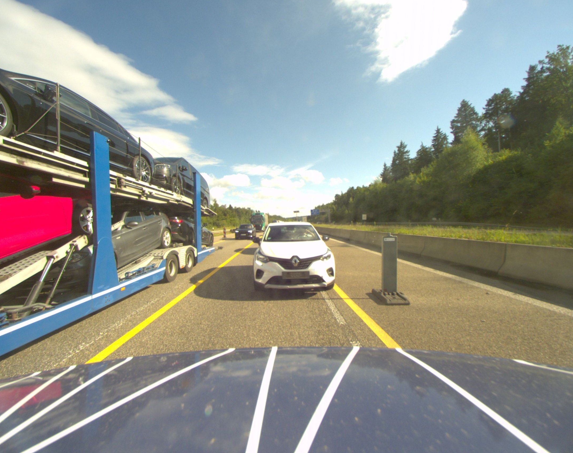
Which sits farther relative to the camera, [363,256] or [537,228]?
[537,228]

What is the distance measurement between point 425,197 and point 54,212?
55775 mm

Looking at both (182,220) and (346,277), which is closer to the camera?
(346,277)

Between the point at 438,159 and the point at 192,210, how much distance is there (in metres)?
44.2

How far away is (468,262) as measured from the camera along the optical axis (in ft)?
25.3

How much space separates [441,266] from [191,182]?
9.67 meters

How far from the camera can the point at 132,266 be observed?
17.8ft

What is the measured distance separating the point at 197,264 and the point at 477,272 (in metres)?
8.86

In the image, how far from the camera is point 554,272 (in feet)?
17.8

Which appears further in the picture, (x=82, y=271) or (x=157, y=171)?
(x=157, y=171)

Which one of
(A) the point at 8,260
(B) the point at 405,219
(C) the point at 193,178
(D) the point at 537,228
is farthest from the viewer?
(B) the point at 405,219

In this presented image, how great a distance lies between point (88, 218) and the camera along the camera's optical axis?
4.22m

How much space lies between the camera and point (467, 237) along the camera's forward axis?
908cm

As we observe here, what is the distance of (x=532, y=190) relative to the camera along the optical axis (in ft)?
92.0

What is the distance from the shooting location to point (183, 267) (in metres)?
7.33

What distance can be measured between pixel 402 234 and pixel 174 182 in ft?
34.7

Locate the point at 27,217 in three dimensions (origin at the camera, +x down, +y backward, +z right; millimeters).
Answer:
(-121, -3156, -3583)

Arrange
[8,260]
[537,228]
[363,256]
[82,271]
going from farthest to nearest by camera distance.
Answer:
[537,228]
[363,256]
[82,271]
[8,260]

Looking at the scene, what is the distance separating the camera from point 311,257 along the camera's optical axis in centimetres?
507

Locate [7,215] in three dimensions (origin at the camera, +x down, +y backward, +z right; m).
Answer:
(-0.14, -2.95, -3.62)

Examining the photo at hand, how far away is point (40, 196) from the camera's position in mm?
3682

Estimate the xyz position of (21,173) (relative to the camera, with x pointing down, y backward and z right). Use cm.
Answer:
(-66, -288, -335)

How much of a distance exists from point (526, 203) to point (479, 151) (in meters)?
10.6
